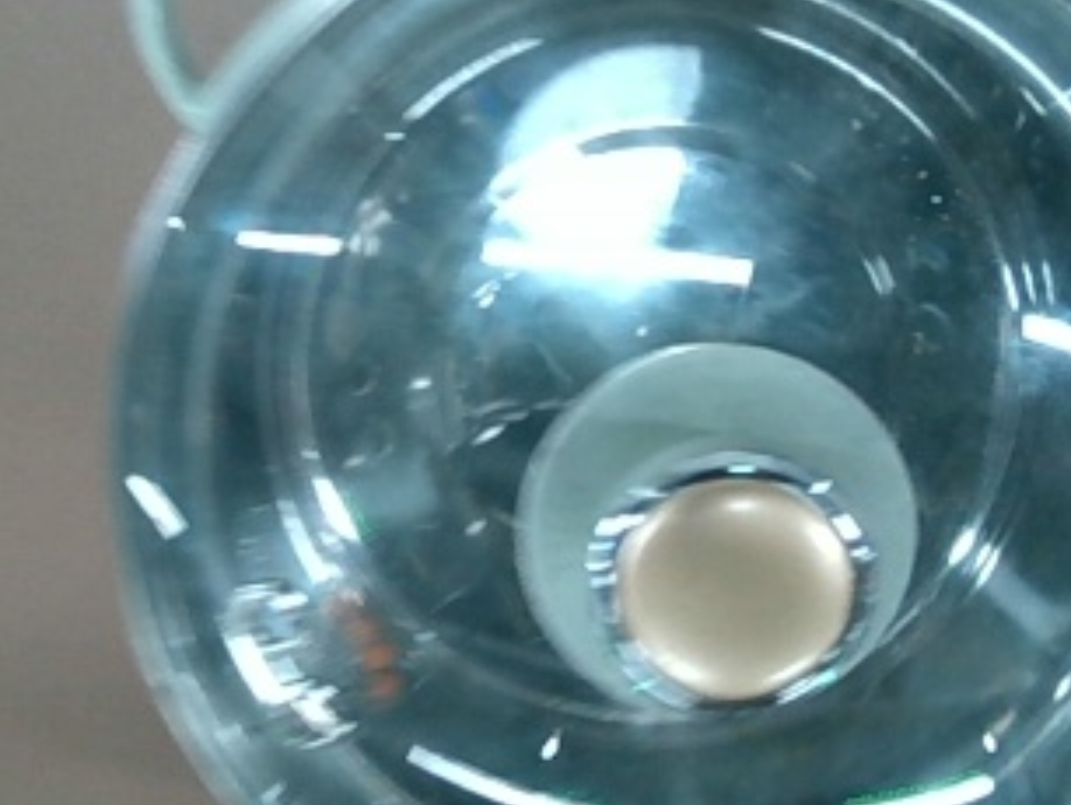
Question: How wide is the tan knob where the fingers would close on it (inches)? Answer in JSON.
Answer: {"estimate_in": 1.5}

